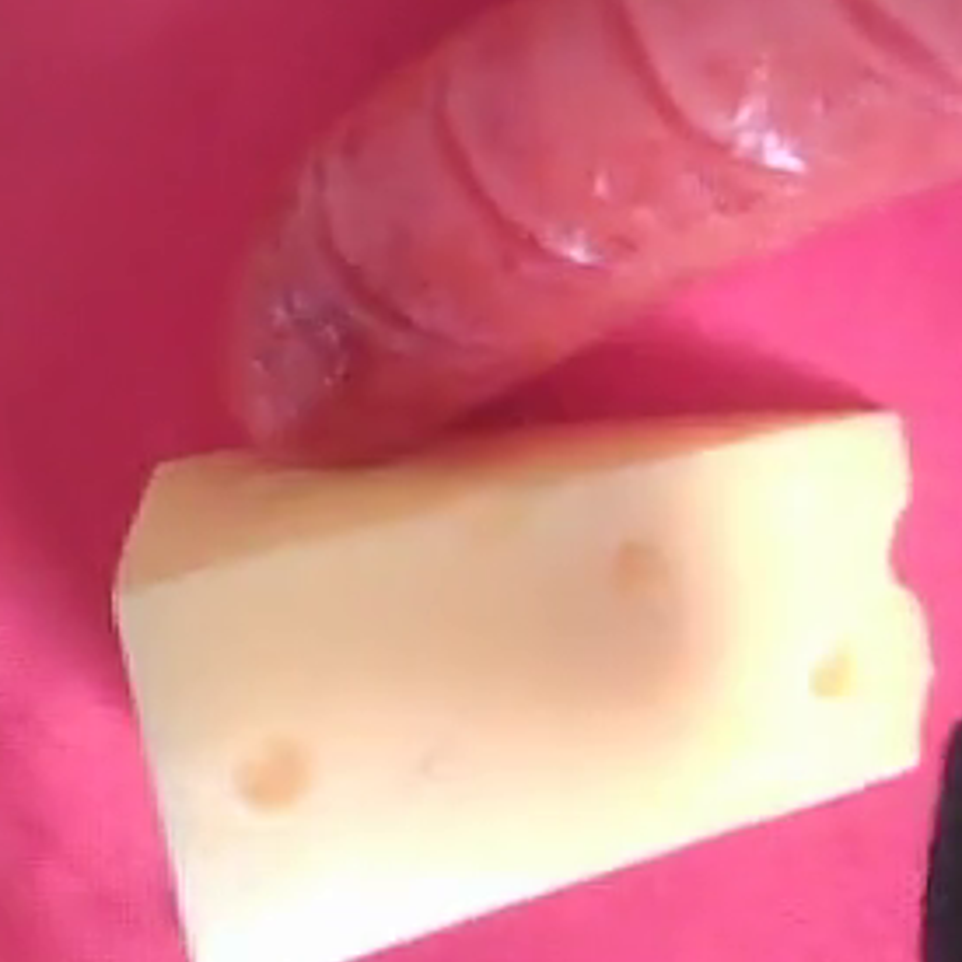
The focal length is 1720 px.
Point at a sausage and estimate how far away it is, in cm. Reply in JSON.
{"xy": [834, 57], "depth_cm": 12.4}
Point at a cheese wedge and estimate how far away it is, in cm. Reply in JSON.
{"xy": [526, 687], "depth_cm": 13.5}
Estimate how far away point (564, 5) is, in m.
0.13
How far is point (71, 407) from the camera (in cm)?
17.1
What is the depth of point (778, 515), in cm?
14.3
